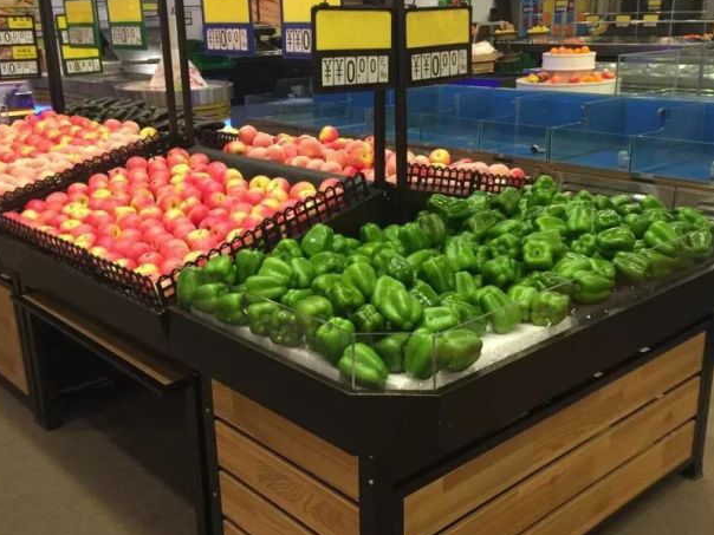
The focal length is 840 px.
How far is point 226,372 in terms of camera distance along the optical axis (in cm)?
224

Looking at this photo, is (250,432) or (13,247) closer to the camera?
(250,432)

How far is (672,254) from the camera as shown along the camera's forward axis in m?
2.60

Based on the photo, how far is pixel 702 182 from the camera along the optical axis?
15.3ft

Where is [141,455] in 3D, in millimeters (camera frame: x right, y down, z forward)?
(-897, 782, 3449)

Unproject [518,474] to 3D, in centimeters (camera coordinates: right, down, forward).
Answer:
(45, 58, 234)

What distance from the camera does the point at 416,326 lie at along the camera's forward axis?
207cm

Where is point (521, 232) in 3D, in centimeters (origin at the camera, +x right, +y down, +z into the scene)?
(53, -11, 268)

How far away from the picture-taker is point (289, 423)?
217 cm

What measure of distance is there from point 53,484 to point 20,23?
10.5 ft

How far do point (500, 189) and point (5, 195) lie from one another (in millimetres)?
2101

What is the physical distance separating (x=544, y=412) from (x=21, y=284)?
2264 mm

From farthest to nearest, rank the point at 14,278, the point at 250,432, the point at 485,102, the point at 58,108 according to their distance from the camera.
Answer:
the point at 485,102 > the point at 58,108 > the point at 14,278 > the point at 250,432

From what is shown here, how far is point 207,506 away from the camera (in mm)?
2618

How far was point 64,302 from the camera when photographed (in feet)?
10.8

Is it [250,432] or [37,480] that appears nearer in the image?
[250,432]

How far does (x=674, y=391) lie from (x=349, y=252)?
50.7 inches

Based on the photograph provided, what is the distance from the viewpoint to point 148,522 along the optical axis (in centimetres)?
297

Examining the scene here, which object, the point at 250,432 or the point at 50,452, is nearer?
the point at 250,432

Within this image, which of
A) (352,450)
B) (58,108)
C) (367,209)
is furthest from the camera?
(58,108)

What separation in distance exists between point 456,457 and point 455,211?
1044 mm

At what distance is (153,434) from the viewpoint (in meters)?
3.63

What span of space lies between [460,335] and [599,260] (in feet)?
2.58
